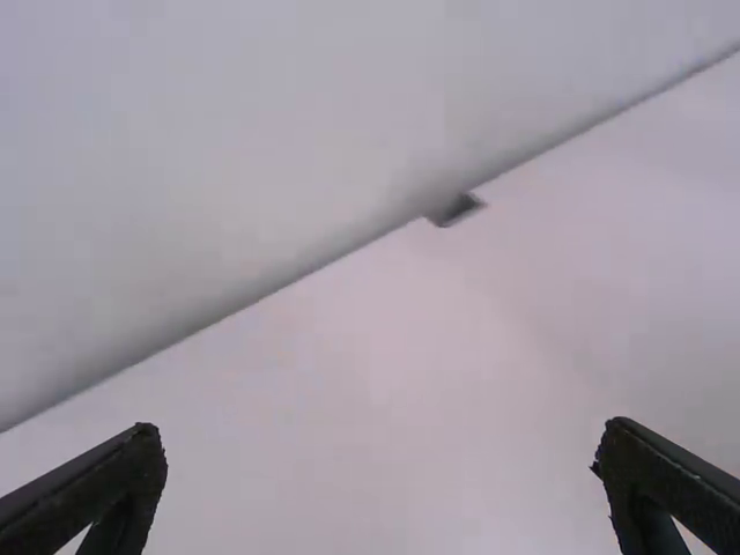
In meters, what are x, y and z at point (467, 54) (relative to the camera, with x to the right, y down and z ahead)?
(0.081, -0.210, 0.414)

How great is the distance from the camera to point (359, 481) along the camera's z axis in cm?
30.6

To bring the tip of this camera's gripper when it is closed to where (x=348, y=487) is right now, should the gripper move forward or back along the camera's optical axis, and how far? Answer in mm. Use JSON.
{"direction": "forward", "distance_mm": 210}

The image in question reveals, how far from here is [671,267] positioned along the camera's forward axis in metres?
0.43

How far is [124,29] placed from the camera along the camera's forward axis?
25.7 centimetres

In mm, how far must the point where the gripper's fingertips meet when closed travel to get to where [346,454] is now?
243

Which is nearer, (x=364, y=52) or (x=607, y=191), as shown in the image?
(x=364, y=52)

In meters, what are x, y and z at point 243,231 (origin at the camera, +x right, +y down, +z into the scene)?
(-0.118, -0.043, 0.388)

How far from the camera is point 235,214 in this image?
1.225 feet

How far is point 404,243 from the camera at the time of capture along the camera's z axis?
46.5cm

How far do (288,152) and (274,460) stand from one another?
0.24 metres

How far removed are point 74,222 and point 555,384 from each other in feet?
1.20

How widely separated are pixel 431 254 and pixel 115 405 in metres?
0.31

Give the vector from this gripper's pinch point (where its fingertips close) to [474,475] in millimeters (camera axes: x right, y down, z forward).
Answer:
(64, 97, 211)

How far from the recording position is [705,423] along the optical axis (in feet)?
1.06

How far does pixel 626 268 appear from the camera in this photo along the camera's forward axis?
0.43 metres

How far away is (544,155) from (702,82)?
13.15 inches

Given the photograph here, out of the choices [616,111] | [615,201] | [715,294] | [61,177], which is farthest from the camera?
[616,111]

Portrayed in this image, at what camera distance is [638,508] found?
0.08 metres

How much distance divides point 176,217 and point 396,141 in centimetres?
20.8

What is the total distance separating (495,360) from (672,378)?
0.14 meters

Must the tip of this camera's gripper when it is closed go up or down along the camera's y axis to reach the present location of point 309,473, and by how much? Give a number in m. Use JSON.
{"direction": "down", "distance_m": 0.098}

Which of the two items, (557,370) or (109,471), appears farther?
(557,370)

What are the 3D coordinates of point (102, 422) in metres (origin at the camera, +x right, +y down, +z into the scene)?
(-0.214, 0.109, 0.345)

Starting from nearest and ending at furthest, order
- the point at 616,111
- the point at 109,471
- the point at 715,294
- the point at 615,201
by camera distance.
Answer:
1. the point at 109,471
2. the point at 715,294
3. the point at 615,201
4. the point at 616,111

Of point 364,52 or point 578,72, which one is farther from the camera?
point 578,72

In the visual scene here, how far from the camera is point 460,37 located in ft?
1.30
